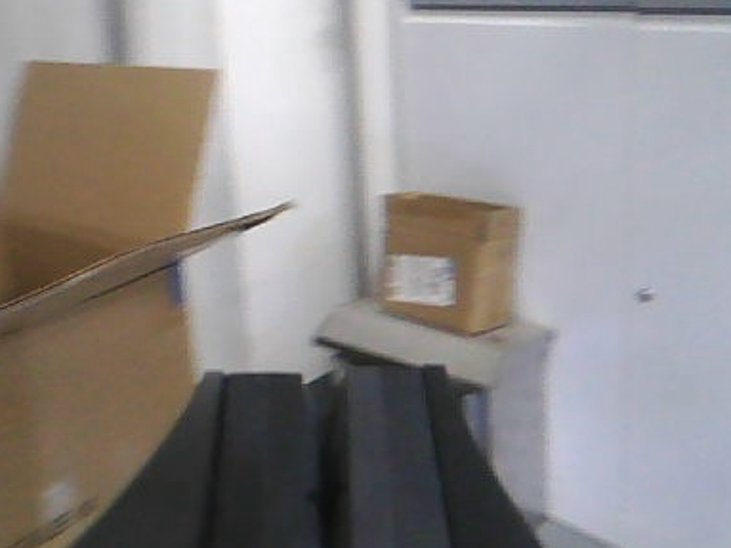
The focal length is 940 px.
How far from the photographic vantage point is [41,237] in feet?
4.149

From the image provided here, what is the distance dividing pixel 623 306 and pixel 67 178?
83.0 cm

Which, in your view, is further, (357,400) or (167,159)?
(167,159)

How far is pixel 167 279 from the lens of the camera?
105.3 cm

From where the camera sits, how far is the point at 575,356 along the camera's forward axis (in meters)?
1.547

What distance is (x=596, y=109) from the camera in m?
1.374

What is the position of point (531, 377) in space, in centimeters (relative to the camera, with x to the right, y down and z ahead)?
(26.5, 16.3, 154.8)

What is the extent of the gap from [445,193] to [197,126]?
66.0 cm

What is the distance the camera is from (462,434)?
0.332 feet

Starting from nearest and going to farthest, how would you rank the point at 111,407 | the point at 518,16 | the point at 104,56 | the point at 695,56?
1. the point at 111,407
2. the point at 695,56
3. the point at 518,16
4. the point at 104,56

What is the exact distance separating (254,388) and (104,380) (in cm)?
94.7

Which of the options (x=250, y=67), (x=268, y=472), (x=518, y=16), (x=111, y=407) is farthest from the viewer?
(x=250, y=67)

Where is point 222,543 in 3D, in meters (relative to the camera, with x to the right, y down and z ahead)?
(-0.013, 0.024, 0.085)

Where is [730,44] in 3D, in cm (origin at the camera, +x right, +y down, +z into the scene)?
(46.2, -29.2, 120.6)

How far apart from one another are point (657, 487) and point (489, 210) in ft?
1.623

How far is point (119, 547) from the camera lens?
0.081 meters

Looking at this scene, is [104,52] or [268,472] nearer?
[268,472]

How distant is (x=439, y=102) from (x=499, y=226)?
251mm

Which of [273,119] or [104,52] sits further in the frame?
[273,119]

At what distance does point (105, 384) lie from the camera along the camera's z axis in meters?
1.016

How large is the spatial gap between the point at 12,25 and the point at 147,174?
0.478 m

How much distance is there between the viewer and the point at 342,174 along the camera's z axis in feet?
6.039

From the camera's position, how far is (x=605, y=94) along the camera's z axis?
1355 millimetres
